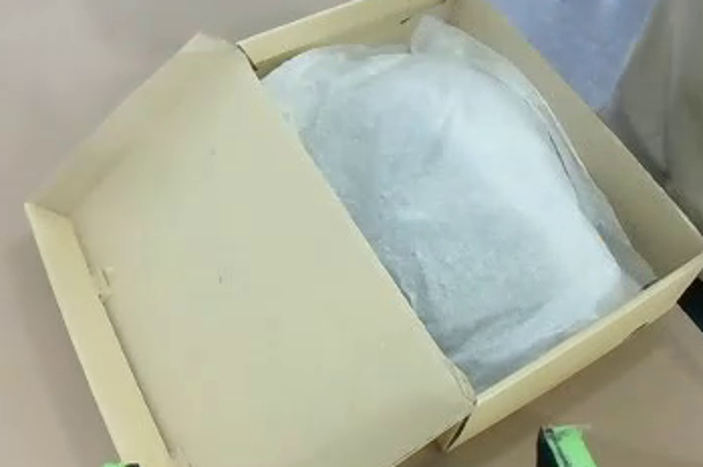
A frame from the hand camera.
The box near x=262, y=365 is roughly 42.6 cm across.
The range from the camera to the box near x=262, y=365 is 47.9 cm.
